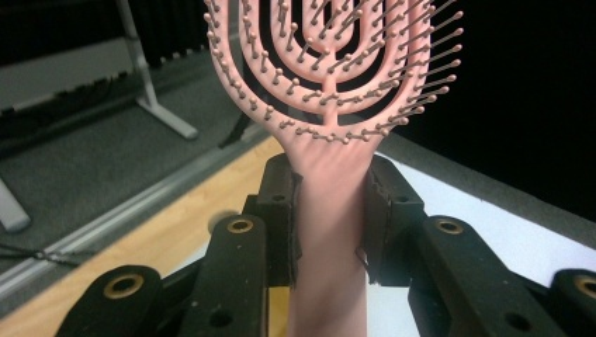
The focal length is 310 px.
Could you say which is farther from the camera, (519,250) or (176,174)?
(176,174)

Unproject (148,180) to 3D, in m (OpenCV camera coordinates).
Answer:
(-0.672, 0.052, 1.364)

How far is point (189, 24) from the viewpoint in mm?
2274

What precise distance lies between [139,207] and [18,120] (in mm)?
1020

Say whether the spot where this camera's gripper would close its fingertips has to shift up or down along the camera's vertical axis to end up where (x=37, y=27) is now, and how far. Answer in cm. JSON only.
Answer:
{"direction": "up", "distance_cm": 66.3}

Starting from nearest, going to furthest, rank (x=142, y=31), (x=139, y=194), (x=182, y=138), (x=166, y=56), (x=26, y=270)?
(x=26, y=270) < (x=139, y=194) < (x=182, y=138) < (x=142, y=31) < (x=166, y=56)

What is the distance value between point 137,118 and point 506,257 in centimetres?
181.6

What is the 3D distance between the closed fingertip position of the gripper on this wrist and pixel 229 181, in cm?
37.5

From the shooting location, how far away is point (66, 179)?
4.407 feet

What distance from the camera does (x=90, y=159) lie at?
4.728ft

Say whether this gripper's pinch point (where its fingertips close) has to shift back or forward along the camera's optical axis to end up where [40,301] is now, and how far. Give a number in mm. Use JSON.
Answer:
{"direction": "forward", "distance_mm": 212}

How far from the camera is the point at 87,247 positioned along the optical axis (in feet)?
3.632

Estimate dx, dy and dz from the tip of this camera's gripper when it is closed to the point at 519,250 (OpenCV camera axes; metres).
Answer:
(0.266, 0.095, 0.263)

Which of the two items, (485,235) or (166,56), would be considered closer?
(485,235)

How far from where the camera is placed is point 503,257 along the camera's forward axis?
369mm

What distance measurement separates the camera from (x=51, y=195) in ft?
4.162

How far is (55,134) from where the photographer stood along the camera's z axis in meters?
1.568

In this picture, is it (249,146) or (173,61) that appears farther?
(173,61)

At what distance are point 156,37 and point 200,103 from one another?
2.242ft

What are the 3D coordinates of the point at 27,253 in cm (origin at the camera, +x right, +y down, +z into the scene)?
(-94.9, 29.7, 106.1)

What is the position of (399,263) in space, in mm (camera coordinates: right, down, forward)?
(25, 23, 74)

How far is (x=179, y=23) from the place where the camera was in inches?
86.76

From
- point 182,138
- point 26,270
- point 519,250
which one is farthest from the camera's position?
point 182,138

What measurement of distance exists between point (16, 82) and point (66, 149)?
35.3cm

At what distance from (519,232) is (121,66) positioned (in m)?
1.791

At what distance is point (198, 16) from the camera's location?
2305mm

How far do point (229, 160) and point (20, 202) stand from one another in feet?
2.814
